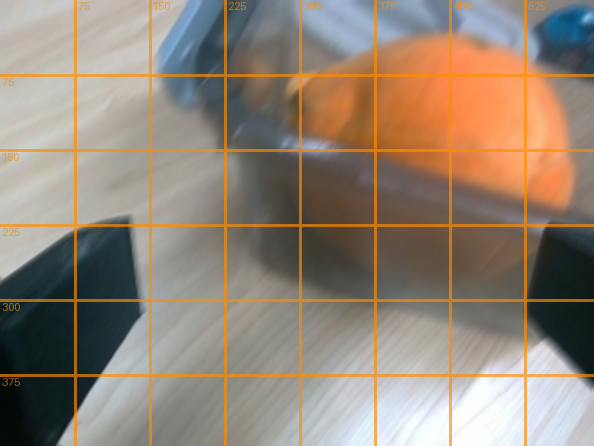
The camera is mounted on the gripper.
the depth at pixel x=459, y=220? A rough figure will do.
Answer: approximately 123 millimeters
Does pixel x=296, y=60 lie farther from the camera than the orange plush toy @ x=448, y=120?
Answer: yes
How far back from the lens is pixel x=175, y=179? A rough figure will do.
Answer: approximately 252 millimeters
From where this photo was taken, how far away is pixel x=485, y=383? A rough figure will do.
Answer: approximately 219 millimeters
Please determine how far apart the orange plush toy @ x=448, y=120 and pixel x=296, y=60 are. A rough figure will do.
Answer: approximately 216 millimeters
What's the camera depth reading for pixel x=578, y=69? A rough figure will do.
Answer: approximately 367 millimeters
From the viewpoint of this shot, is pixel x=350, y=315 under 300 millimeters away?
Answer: yes
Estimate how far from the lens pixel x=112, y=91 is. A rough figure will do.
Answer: approximately 279 millimeters
